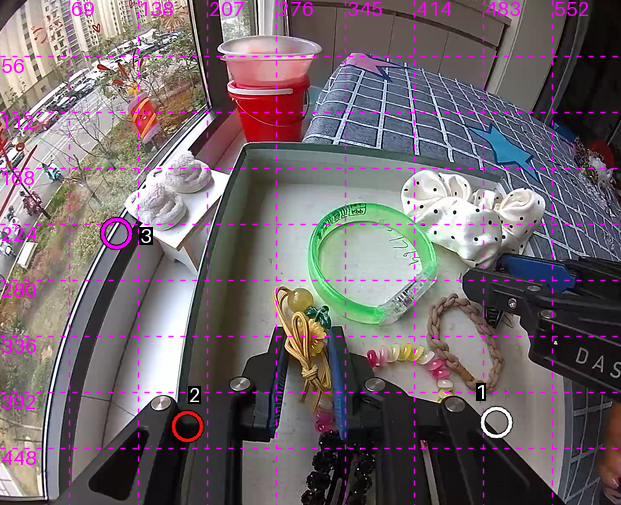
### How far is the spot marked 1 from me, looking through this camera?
10.0 centimeters

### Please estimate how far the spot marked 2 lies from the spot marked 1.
16.1 centimeters

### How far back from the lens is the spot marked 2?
6.0 centimeters

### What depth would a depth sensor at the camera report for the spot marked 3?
62.9 centimeters

